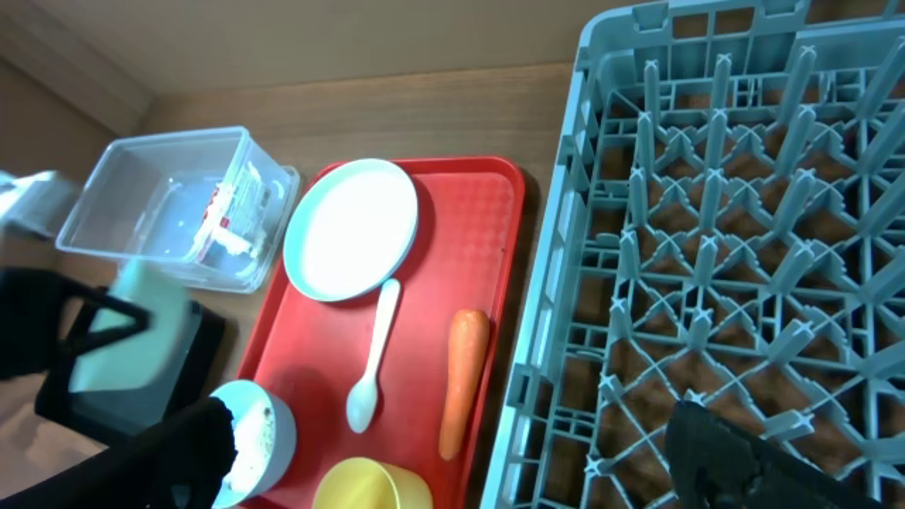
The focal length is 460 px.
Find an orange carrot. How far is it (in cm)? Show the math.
Pixel: (470, 327)
Edge pixels: (454, 455), (472, 310)
Span in pixels = √((472 − 454)² + (455 − 310)²) = 146 px
Actual span ≈ 12.3 cm
Distance = focal length × actual span ÷ span in pixels = 460 × 12.3 ÷ 146 = 38.8 cm
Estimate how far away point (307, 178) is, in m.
0.63
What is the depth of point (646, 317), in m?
0.37
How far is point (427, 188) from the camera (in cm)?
53.6
